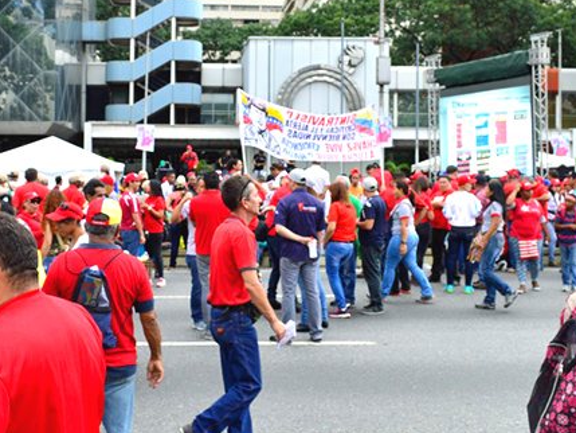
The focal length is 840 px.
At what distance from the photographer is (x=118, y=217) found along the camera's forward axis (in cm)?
475

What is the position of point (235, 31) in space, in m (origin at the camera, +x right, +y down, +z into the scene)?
(-4.35, -15.40, 69.30)

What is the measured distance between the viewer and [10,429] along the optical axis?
2.22 m

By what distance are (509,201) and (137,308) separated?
9.46m

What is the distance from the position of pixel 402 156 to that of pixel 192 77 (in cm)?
1283

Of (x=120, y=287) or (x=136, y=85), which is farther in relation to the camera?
(x=136, y=85)

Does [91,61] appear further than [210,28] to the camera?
No

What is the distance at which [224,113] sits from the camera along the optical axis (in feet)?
158

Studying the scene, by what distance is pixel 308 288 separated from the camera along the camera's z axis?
944 cm

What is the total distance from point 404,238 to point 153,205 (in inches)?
160

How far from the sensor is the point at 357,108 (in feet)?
133

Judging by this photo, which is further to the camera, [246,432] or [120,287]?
[246,432]

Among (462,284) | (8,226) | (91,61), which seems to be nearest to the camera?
(8,226)

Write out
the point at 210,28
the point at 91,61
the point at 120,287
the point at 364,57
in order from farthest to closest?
the point at 210,28
the point at 91,61
the point at 364,57
the point at 120,287

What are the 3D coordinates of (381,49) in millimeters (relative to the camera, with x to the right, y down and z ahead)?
(2834, -5078, 25644)

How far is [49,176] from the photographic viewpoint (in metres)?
18.5

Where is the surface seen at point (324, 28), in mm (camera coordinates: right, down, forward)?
(2500, -12998, 58184)

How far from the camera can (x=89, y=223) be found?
4676mm

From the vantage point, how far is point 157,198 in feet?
44.0

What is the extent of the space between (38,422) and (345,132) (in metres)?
16.1

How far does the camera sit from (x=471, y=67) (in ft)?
68.3

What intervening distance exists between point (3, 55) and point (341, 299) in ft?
93.3

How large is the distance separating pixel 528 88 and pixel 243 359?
1567cm
